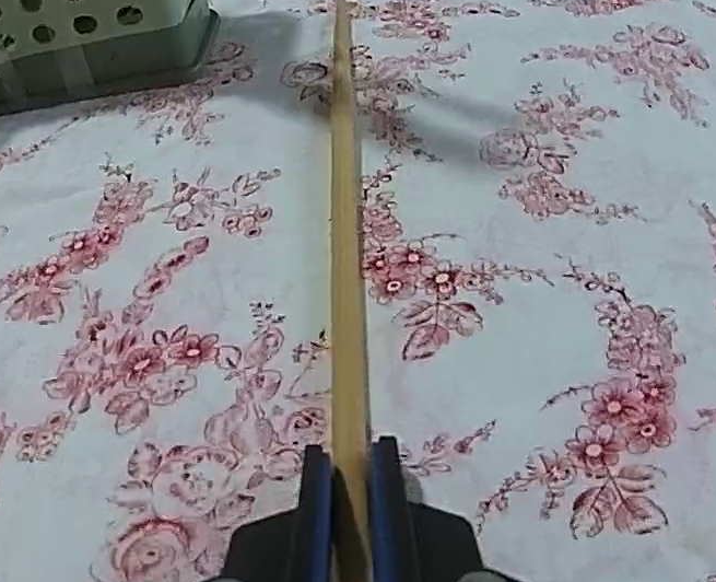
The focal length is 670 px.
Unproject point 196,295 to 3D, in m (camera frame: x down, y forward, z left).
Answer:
(0.001, 0.165, 0.040)

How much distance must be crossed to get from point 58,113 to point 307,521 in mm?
204

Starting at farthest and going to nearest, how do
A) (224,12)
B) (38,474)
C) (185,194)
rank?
(224,12) → (185,194) → (38,474)

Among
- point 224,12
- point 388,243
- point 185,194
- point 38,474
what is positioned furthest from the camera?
point 224,12

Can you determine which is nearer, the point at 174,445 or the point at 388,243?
the point at 174,445

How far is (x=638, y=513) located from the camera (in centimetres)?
11.7

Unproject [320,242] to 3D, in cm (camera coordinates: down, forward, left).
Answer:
(-1.3, 17.3, 1.0)

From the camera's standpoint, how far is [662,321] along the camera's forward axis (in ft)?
0.480

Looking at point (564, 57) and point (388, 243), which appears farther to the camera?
point (564, 57)

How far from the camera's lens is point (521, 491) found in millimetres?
124

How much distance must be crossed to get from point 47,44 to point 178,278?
0.123 metres

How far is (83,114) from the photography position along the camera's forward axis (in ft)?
0.757

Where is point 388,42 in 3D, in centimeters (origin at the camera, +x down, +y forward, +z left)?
(-9.3, 24.0, -1.2)

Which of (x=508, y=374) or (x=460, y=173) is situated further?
(x=460, y=173)

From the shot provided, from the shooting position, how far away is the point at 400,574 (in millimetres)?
83

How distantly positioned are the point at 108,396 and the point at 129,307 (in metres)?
0.026

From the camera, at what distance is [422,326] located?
15.2cm

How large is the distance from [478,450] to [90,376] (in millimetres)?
91

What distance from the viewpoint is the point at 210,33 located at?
25.1 centimetres

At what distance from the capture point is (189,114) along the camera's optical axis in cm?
22.1

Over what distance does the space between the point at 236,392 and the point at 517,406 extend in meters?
0.061

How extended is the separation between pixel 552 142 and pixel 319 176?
0.071 meters

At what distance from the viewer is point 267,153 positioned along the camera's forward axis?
0.200 meters
